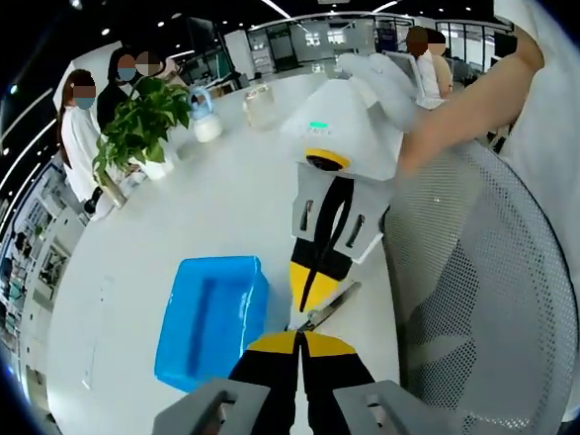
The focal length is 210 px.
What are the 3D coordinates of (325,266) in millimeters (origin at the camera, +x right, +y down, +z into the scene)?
(29, 41, 168)

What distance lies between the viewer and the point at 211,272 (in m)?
0.267

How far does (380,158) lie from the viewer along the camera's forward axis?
105 mm

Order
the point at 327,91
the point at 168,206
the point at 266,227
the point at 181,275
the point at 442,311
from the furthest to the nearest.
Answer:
the point at 168,206 > the point at 266,227 > the point at 181,275 > the point at 442,311 > the point at 327,91

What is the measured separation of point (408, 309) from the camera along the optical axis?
0.705ft

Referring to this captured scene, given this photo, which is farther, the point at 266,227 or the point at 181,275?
the point at 266,227

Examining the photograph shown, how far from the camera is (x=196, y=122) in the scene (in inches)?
24.29

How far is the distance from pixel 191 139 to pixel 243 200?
597 mm

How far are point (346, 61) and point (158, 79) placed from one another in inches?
25.25

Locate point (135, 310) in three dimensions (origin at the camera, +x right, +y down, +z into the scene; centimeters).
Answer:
(-29.4, 16.7, 28.3)

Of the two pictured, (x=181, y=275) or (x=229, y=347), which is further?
(x=181, y=275)

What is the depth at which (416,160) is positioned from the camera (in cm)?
15.5

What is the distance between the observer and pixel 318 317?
221mm

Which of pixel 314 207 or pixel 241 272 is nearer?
pixel 314 207

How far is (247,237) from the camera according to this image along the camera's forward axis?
1.092ft

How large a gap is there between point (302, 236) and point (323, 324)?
0.378 feet

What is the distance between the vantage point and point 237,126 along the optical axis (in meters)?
0.724

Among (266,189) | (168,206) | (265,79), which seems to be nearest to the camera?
(266,189)

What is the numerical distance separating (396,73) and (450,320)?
0.231 meters

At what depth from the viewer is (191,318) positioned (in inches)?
9.45

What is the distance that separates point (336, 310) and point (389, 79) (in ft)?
0.757

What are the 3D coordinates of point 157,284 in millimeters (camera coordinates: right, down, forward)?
(-246, 117, 313)

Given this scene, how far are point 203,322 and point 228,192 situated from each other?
27.3 cm
